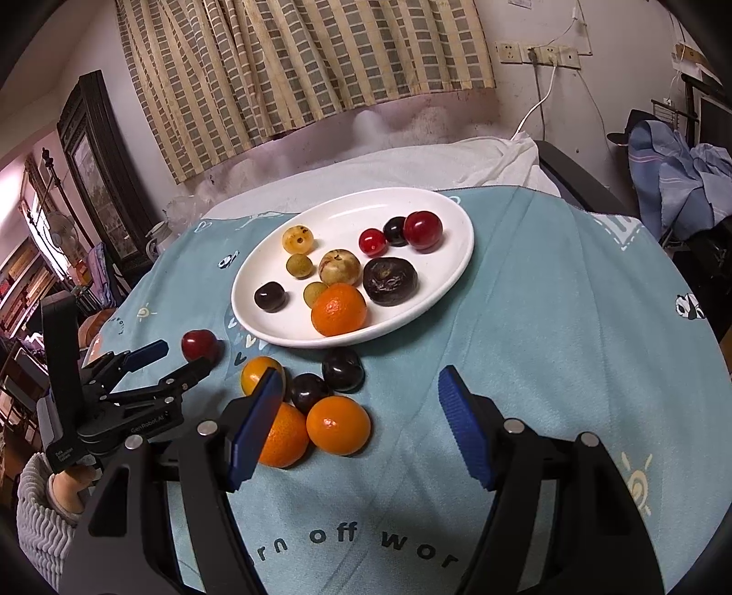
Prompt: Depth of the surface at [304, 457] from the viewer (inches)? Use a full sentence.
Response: The surface at [304, 457] has a depth from the camera of 6.4 inches.

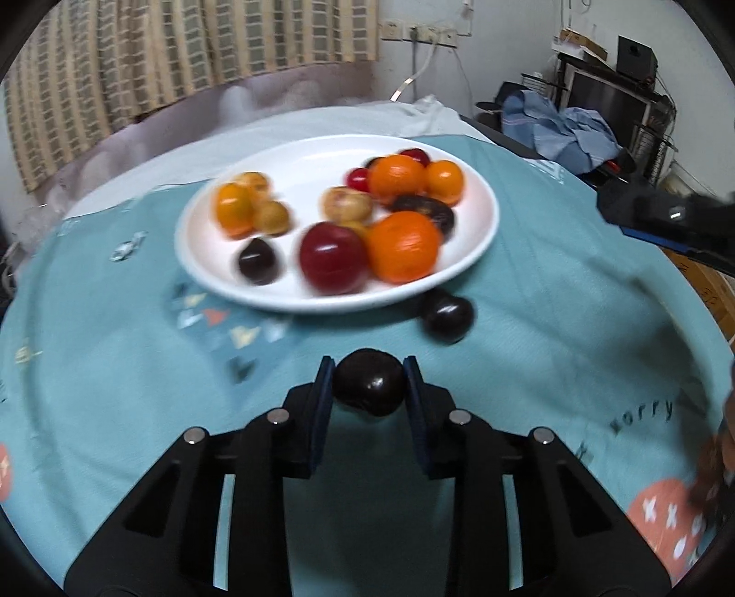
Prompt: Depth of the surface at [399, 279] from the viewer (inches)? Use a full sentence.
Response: The surface at [399, 279] has a depth from the camera of 6.2 inches.

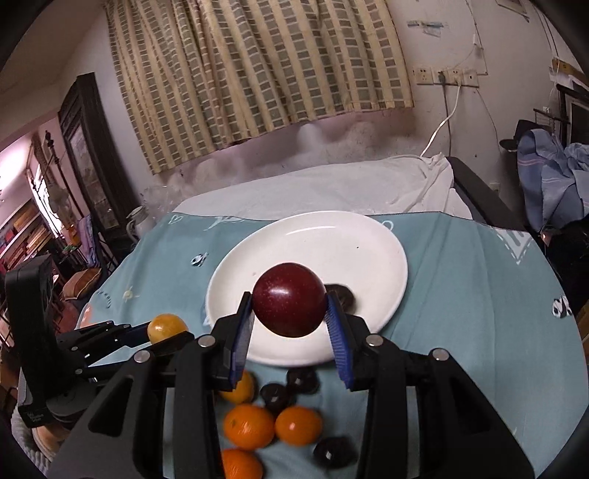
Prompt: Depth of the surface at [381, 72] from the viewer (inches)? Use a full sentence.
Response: The surface at [381, 72] has a depth from the camera of 25.3 inches.

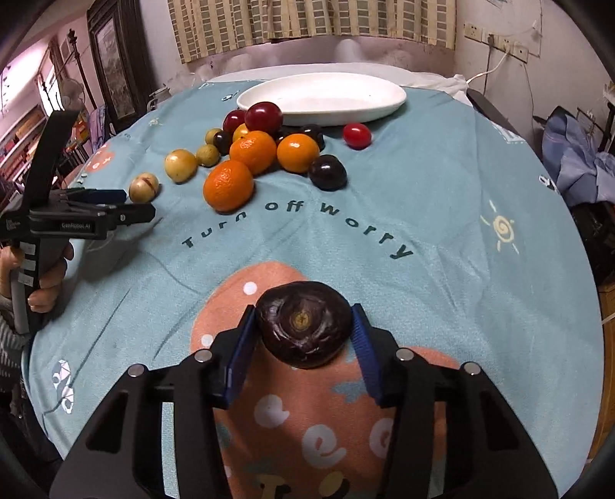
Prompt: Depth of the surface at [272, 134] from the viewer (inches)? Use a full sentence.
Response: The surface at [272, 134] has a depth from the camera of 8.5 inches.

